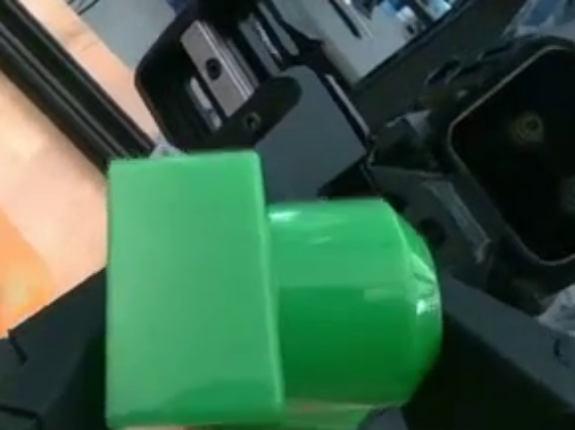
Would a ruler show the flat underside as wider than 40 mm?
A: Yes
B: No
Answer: B
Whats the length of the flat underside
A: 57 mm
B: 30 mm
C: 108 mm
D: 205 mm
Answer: B
